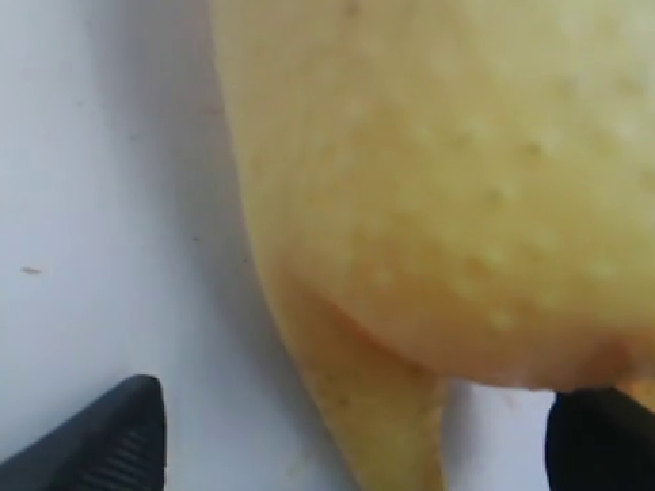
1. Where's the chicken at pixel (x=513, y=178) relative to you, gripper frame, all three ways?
Right by 1.4 centimeters / up by 5.8 centimeters / back by 3.8 centimeters.
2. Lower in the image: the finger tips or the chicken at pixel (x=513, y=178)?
The finger tips.
